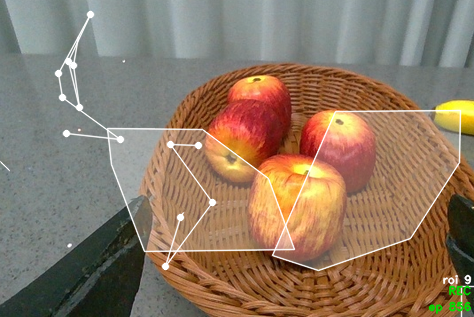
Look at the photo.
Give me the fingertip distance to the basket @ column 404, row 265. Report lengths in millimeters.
191

